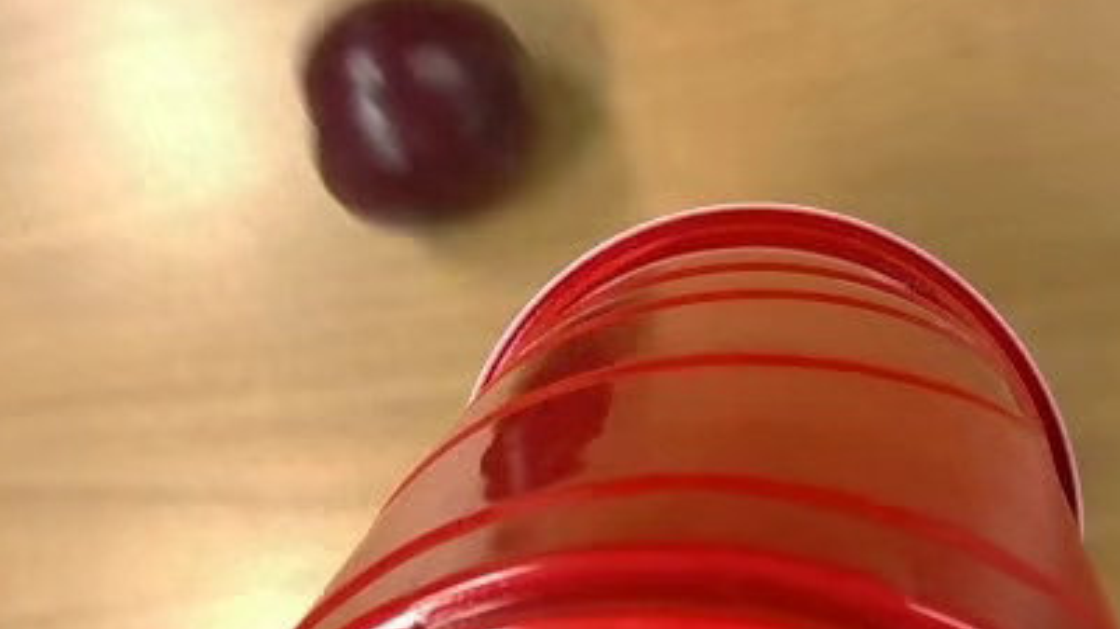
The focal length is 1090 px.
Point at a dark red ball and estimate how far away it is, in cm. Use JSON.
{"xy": [417, 79], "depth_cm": 22.1}
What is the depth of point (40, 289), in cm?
27.3
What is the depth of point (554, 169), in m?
0.261
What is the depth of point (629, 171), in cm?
25.9
